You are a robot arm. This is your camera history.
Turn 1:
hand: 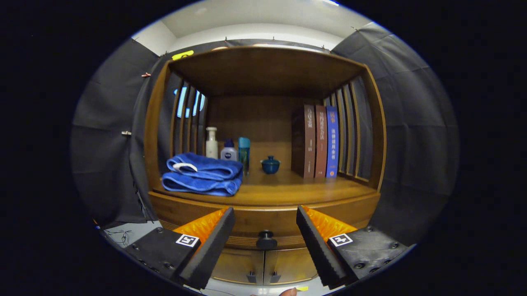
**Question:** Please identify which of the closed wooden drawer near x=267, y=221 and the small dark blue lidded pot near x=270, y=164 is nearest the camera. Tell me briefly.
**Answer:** the closed wooden drawer

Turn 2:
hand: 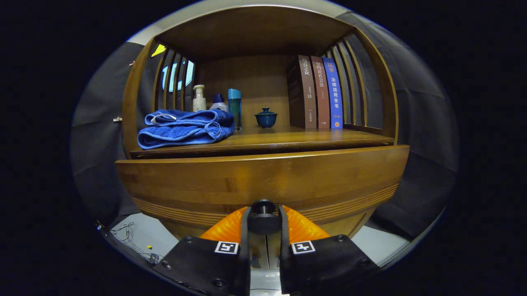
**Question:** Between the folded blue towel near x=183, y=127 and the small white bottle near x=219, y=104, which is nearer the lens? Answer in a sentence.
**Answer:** The folded blue towel is nearer the lens.

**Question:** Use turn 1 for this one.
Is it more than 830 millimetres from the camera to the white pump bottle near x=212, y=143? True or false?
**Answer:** False

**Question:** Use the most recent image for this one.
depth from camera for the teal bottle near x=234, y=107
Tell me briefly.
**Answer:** About 367 millimetres.

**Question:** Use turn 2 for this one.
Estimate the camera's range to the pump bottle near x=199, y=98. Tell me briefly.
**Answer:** Roughly 361 millimetres from the viewpoint.

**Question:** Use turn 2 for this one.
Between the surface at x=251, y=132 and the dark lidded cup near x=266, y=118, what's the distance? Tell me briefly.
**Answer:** Looks like 97 millimetres.

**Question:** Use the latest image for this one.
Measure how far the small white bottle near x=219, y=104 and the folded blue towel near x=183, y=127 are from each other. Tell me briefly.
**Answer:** Roughly 225 millimetres.

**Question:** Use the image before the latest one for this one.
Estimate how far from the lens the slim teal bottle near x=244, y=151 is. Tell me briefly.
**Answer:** Looks like 448 millimetres.

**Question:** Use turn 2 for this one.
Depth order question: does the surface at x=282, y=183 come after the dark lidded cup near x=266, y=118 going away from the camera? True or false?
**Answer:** False

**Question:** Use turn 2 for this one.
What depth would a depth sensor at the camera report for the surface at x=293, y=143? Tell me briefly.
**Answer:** Estimated at 172 millimetres.

